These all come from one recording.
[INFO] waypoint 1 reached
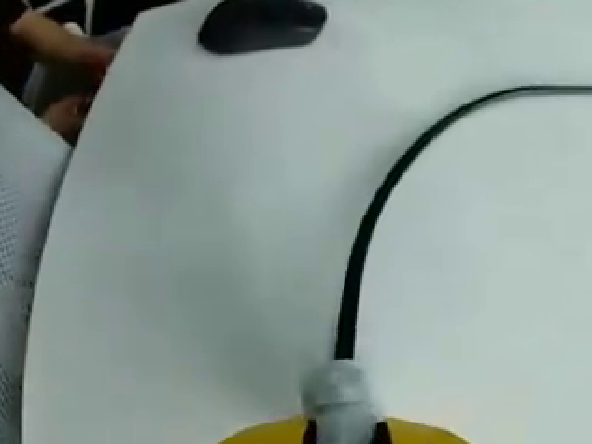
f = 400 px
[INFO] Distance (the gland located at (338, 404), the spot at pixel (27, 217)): 20.2 centimetres.
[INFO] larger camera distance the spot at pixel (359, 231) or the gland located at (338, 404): The spot at pixel (359, 231).
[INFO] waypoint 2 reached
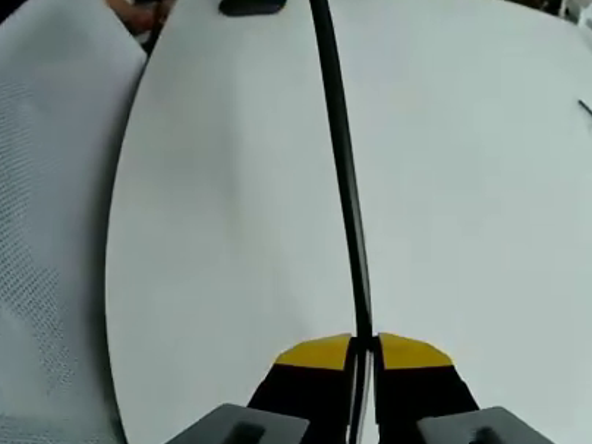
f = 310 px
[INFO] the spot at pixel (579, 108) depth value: 29.6 centimetres.
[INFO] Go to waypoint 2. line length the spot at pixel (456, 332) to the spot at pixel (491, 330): 2.8 centimetres.
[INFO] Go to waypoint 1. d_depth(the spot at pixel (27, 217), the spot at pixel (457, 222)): 3.1 centimetres.
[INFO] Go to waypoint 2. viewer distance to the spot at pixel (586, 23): 119.8 centimetres.
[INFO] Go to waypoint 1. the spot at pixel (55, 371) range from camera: 13.9 centimetres.
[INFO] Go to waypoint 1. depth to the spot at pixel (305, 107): 22.5 centimetres.
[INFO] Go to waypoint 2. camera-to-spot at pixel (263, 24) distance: 35.1 centimetres.
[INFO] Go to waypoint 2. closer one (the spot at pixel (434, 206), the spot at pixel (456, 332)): The spot at pixel (456, 332).
